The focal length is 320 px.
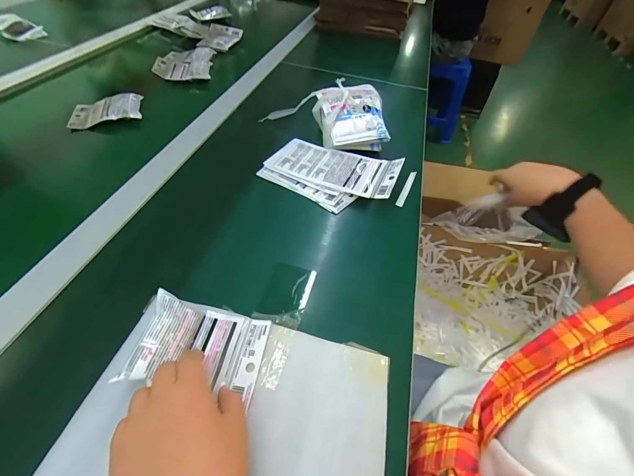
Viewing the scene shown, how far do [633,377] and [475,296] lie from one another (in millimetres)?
983

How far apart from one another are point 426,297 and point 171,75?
1008 millimetres

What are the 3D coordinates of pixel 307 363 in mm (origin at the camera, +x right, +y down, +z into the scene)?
(-10, 130, 326)

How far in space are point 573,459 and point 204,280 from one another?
0.611 m

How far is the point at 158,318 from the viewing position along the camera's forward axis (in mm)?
302

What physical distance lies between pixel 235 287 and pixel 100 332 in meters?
0.262

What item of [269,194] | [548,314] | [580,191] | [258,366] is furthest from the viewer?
[548,314]

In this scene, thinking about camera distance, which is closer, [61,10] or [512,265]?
[512,265]

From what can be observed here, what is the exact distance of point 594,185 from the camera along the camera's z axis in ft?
1.359

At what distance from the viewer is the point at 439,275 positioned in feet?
3.570

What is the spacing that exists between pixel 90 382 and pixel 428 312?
90.4cm

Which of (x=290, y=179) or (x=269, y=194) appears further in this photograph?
(x=269, y=194)

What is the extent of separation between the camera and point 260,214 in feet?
2.029

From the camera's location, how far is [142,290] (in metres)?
0.639

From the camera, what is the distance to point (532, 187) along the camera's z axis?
502 mm

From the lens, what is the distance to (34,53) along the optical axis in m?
0.830

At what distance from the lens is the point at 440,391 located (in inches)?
17.07

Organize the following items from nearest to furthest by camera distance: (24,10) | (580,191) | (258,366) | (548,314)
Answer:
(258,366) → (580,191) → (548,314) → (24,10)

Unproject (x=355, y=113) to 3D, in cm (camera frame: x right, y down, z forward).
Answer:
(7.2, -23.2, 59.2)

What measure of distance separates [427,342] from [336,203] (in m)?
0.682

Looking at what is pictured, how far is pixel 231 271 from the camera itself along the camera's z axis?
663mm

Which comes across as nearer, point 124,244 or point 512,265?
point 124,244

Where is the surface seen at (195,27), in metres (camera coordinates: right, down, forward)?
(-0.358, -0.620, 0.934)
